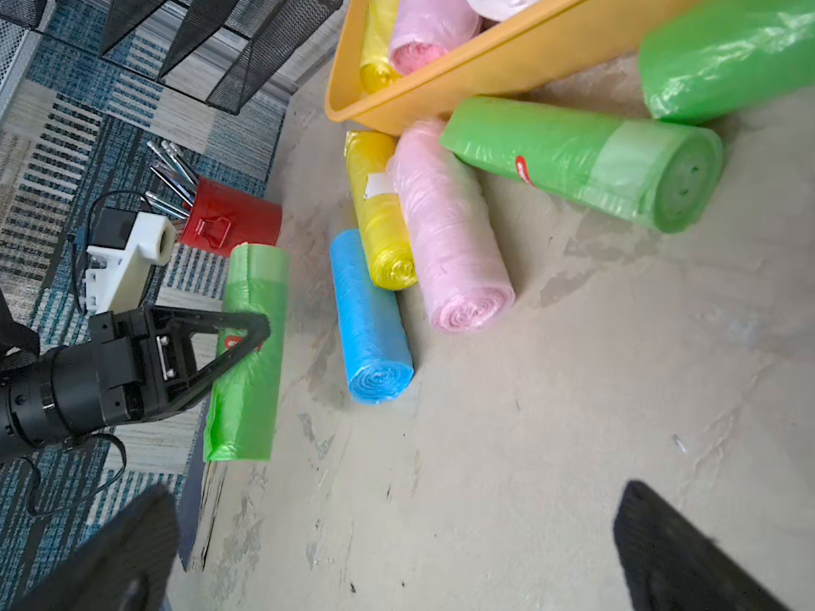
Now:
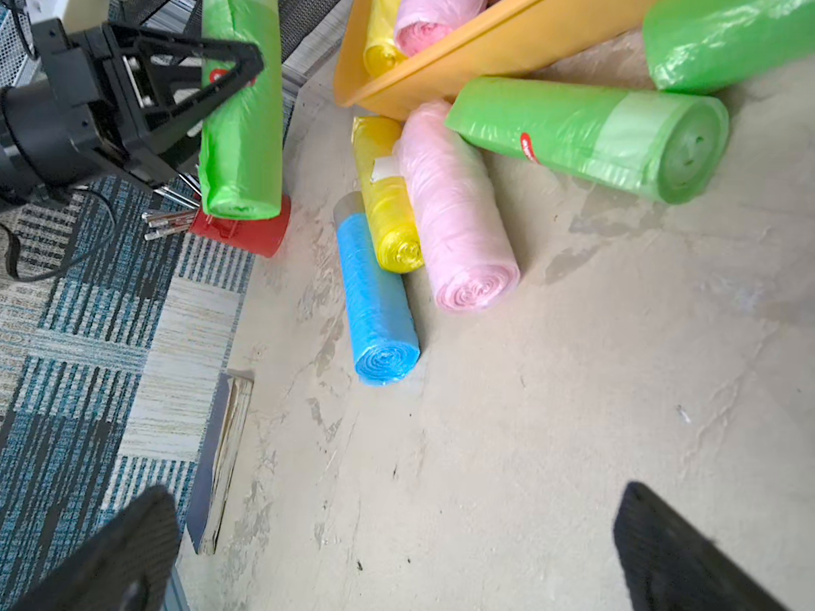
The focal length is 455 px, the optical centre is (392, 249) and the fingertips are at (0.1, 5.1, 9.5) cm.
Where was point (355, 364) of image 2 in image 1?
[348, 382]
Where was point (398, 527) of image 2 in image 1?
[392, 549]
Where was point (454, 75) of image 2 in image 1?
[448, 93]
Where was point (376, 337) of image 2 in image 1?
[370, 357]
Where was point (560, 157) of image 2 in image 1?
[555, 182]
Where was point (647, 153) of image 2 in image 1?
[642, 183]
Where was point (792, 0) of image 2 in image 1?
[786, 37]
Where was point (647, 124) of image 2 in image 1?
[643, 154]
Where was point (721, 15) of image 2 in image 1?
[716, 48]
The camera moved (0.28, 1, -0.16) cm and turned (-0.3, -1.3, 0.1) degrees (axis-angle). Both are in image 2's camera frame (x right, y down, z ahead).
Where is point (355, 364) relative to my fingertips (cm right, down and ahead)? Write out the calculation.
Match in image 1: (348, 382)
Lens distortion: small
With the camera's turn undone = (348, 382) rotated by (0.3, 1.3, -0.1) degrees = (359, 379)
Disparity in y = 379 - 364 = 15 px
Pixels from centre = 379 - 249 = 130 px
Depth = (focal length * move down - pixels from centre * move ahead) / disparity = (455 * 1 - 130 * (-0.16)) / 15 = (455 - (-20.8)) / 15 = 475.8 / 15 = 31.7 cm
Right of the camera ~ -2.6 cm
Down from the camera ~ 7.4 cm
From the fingertips = (right, down, depth) - fingertips = (-2.6, 7.4, 31.7) - (0.1, 5.1, 9.5) = (-2.7, 2.3, 22.2) cm
Between the fingers? no
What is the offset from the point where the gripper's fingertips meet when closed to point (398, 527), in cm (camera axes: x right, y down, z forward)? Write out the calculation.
Match in image 1: (392, 549)
Lens distortion: small, but non-square pixels can throw off triangulation
Depth ~ 29.1 cm
Right of the camera ~ 0.4 cm
Down from the camera ~ 16.6 cm
From the fingertips = (right, down, depth) - fingertips = (0.4, 16.6, 29.1) - (0.1, 5.1, 9.5) = (0.3, 11.5, 19.6) cm
Between the fingers? no
